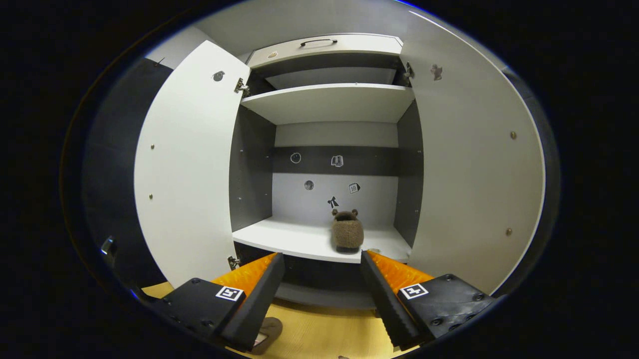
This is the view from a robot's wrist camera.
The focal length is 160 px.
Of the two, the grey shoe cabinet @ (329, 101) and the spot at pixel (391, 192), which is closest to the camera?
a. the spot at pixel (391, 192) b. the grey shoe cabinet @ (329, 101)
b
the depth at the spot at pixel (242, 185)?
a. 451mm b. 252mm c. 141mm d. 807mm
a
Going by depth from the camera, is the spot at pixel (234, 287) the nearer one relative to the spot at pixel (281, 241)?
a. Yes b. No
a
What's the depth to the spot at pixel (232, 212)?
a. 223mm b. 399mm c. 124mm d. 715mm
b
